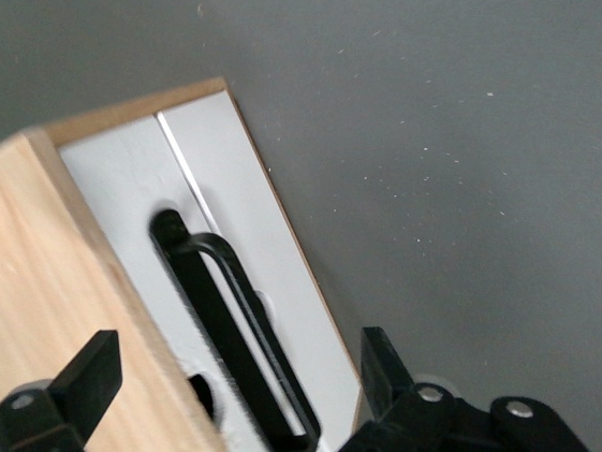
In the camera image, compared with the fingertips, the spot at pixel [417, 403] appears lower.
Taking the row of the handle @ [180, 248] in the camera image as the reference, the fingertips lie below it.
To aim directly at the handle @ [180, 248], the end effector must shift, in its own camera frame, up.
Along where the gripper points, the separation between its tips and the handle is 8 cm.
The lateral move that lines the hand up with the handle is 4 cm to the left.
